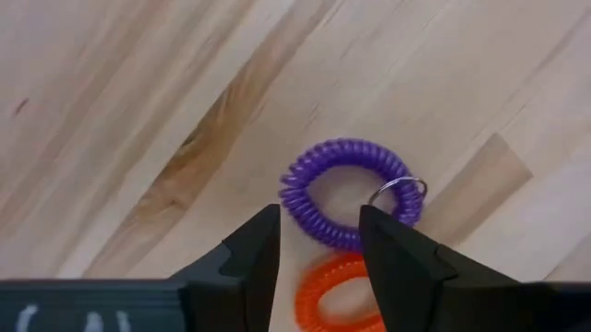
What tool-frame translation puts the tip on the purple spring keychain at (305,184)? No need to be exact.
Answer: Left by 0.01m / up by 0.01m / forward by 0.01m.
